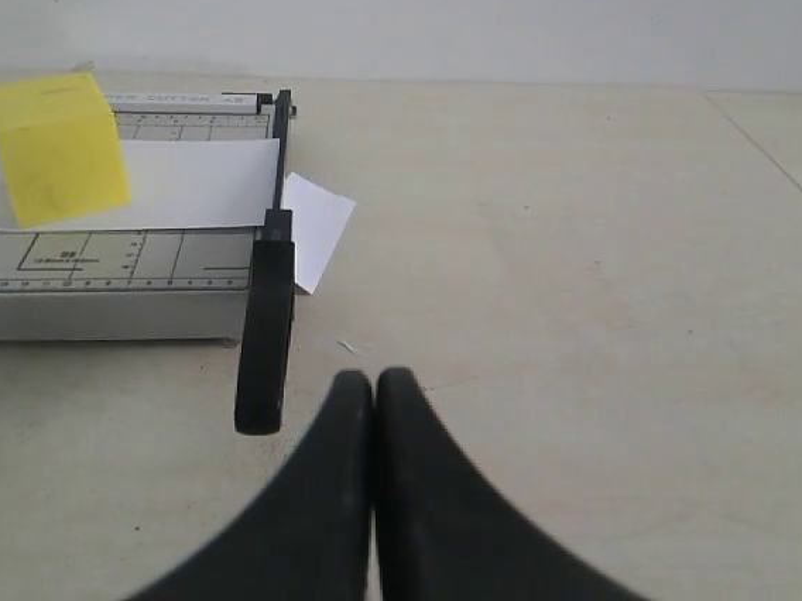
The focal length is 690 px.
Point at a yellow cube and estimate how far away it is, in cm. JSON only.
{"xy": [55, 131], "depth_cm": 36.9}
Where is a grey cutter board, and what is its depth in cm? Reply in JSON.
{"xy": [161, 284], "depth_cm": 35.6}
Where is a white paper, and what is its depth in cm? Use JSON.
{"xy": [189, 185], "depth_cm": 43.2}
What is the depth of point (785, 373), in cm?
37.8
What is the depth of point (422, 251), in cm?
45.0
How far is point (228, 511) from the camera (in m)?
0.297
